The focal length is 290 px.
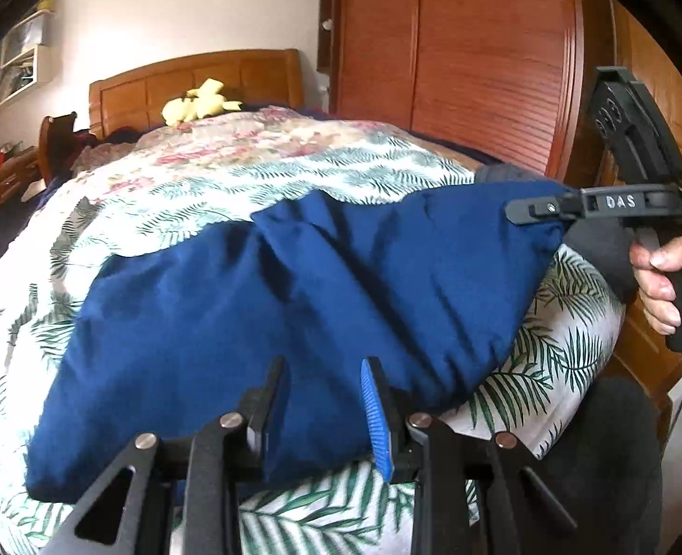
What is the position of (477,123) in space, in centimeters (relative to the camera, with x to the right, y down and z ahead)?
(47.7, -53.5, 82.0)

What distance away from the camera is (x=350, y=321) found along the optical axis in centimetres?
21.3

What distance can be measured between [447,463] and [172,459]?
2.91 inches

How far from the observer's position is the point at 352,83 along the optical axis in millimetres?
1370

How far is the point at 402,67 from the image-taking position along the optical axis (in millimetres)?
1016

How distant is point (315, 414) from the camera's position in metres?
0.150

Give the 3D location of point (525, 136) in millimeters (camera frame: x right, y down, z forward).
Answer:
(573, -439, 678)

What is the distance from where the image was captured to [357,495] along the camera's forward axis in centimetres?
13.7

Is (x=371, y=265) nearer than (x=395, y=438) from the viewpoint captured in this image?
No

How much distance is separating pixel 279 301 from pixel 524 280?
0.193 meters

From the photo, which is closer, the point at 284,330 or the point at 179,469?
the point at 179,469

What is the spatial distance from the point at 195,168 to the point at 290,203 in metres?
0.516

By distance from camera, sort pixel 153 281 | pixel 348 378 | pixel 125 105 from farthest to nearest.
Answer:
pixel 125 105
pixel 153 281
pixel 348 378

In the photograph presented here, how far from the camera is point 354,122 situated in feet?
3.230

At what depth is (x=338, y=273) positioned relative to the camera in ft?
0.831

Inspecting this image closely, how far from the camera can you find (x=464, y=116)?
855mm

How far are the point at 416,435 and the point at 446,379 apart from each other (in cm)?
12.1

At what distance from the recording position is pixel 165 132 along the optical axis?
1.183 m

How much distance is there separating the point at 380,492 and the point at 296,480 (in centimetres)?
5.2

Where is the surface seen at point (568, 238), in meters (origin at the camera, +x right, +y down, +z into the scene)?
(0.371, -0.069, 0.360)

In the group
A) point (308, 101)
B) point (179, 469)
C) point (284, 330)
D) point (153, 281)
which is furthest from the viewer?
point (308, 101)

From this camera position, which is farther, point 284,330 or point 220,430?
point 284,330

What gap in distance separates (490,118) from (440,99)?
24.0 centimetres
